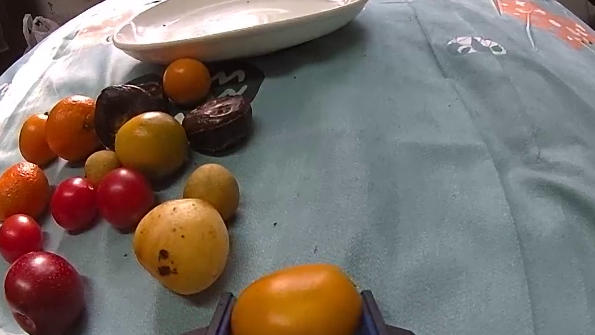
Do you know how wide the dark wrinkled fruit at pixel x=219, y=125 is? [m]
0.039 metres

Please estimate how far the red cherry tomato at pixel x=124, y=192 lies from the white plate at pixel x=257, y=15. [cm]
27.6 centimetres

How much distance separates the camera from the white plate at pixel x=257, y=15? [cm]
33.5 centimetres

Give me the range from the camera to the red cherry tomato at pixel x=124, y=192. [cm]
15.4 centimetres

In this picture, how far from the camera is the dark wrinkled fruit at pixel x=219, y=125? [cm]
18.3 centimetres

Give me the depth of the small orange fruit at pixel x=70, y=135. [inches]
7.6 inches

